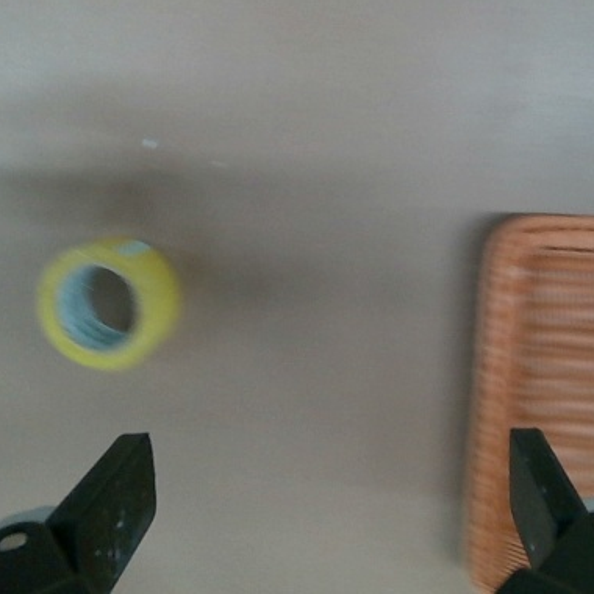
- the yellow roll ahead of fingertips along the gripper's axis: 13.2 in
- the yellow roll left or right of hand: left
